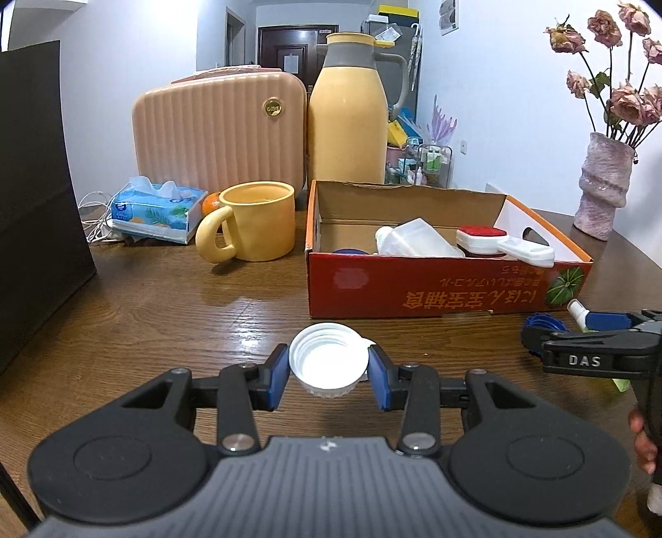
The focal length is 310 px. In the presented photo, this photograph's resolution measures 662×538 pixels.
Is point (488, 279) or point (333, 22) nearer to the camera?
point (488, 279)

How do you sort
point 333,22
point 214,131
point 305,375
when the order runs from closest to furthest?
point 305,375 < point 214,131 < point 333,22

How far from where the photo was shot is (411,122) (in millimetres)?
2146

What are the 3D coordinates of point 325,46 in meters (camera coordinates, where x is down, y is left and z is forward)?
(-0.377, 0.007, 0.405)

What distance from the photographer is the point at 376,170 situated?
504mm

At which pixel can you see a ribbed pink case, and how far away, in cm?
[219, 128], 42.9 cm

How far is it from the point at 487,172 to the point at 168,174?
1547 mm

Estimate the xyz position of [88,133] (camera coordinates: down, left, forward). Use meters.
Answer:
(-1.454, 2.447, 2.152)

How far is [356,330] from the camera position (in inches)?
10.95

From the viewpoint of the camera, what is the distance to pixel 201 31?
1894 millimetres

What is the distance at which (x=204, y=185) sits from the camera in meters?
0.478

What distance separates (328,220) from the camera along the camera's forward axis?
1.539 feet

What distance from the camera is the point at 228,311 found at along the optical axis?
0.294 meters

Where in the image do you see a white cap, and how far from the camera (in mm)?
(329, 362), 147 mm

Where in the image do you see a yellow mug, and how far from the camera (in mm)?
(259,219), 344 mm

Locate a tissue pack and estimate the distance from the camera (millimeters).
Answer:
(159, 211), 378 millimeters

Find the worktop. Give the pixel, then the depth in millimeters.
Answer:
(166,315), 284 millimeters

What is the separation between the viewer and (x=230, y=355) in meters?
0.246

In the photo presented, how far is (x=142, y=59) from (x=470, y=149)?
279.4 centimetres

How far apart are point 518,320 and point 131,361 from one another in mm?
386

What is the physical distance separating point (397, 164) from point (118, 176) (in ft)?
8.751

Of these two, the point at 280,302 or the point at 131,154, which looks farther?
the point at 131,154
